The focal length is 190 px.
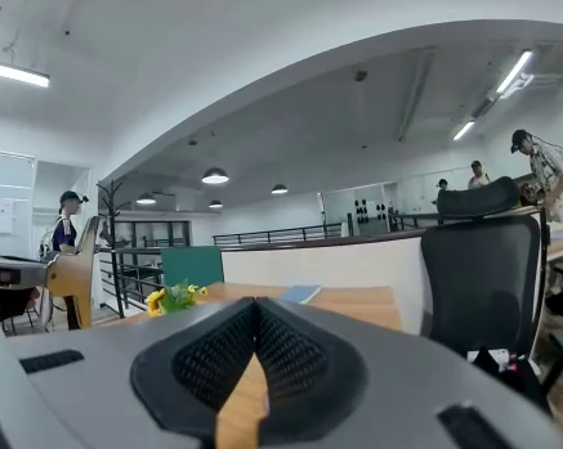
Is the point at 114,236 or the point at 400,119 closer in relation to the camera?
the point at 114,236

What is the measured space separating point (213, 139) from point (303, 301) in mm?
4236

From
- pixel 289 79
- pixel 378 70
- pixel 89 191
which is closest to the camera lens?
pixel 289 79

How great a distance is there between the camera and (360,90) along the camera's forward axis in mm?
3013

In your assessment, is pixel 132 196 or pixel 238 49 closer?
pixel 238 49

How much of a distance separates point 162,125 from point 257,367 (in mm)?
2142

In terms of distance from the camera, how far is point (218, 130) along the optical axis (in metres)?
3.685

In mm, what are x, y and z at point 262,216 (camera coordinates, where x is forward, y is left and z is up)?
(5891, 584, 233)

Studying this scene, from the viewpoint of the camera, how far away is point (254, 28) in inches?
44.95

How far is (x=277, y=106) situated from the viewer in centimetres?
323.6

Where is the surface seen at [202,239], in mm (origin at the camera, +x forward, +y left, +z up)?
(5556, 2356, -500)

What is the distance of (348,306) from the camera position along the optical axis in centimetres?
72.8

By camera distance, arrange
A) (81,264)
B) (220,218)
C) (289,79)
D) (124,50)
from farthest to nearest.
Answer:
(220,218)
(124,50)
(289,79)
(81,264)

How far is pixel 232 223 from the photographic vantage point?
597.8cm

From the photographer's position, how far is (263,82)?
3.838 ft

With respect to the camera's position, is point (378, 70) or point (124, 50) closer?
point (124, 50)

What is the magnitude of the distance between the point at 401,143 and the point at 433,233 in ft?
18.128

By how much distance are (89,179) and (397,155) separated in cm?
712.7

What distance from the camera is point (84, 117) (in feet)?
6.518

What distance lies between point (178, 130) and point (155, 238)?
412.5cm

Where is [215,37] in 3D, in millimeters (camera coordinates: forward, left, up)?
(1311, 589, 1812)

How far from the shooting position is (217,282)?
121.4 cm

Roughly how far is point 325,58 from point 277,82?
14.91 inches
